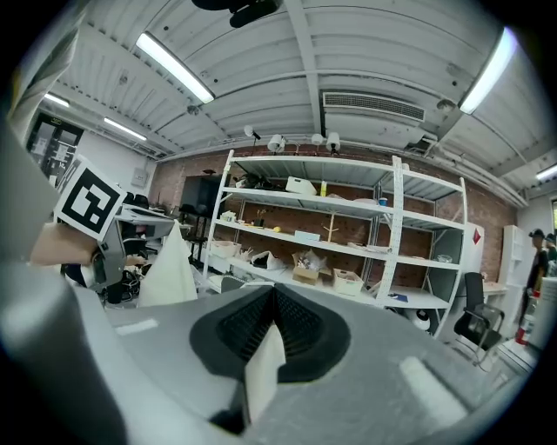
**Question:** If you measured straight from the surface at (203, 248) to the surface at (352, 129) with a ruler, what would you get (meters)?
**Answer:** 3.167 meters

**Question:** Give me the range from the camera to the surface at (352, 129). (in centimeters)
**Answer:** 139.2 centimeters

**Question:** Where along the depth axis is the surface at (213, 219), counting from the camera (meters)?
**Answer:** 1.569 meters

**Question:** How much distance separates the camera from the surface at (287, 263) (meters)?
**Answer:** 1.819 meters

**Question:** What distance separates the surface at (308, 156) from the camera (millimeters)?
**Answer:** 1934 millimeters

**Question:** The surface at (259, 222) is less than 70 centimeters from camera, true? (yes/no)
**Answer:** no

